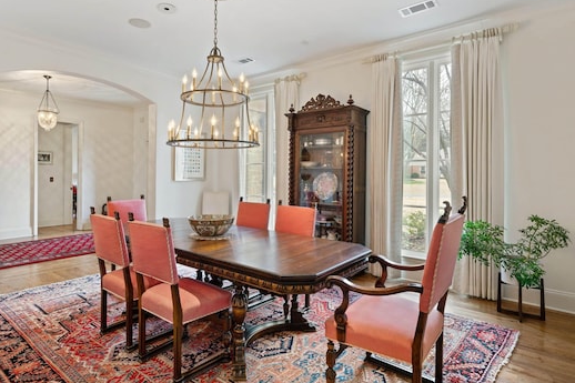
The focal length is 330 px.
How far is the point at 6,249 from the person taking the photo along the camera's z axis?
197 inches

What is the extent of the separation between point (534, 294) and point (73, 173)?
805 cm

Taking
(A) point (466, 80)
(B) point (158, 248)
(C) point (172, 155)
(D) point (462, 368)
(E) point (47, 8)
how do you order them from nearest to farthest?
(B) point (158, 248) → (D) point (462, 368) → (E) point (47, 8) → (A) point (466, 80) → (C) point (172, 155)

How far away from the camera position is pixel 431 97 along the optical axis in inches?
154

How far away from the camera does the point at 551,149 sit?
3247 mm

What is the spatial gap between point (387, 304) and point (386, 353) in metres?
0.36

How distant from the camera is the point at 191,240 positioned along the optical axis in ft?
8.38

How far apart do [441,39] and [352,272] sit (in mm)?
2972

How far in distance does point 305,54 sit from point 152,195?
3118 mm

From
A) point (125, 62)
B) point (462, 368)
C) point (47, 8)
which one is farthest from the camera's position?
point (125, 62)

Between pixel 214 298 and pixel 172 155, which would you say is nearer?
pixel 214 298

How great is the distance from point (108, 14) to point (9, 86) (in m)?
3.98

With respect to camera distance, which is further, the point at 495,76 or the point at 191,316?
the point at 495,76

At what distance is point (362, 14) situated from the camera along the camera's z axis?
327 centimetres

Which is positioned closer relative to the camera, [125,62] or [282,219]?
[282,219]

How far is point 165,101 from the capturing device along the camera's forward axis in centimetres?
507

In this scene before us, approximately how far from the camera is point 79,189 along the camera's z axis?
6760 mm

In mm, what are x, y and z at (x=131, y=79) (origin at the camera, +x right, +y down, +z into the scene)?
(-2253, -1617, 4577)

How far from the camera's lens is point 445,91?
151 inches

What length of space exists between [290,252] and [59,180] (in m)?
7.27

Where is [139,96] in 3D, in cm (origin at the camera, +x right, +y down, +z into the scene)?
(-222, -143, 476)

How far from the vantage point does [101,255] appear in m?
2.45

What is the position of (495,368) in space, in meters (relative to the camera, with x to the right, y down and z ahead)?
(1.33, 1.13, 2.30)
